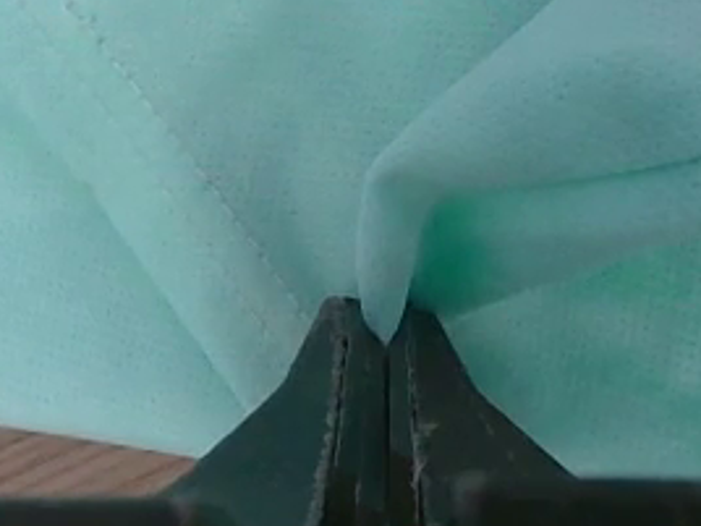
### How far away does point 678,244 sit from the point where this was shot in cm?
13.9

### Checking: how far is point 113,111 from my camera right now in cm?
16.2

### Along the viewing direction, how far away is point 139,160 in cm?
16.1

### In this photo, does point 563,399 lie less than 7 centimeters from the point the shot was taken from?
Nope

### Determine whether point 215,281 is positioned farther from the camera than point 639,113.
Yep

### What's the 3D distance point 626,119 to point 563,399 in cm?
4.3

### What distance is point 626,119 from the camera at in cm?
12.5

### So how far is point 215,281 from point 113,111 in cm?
3.1

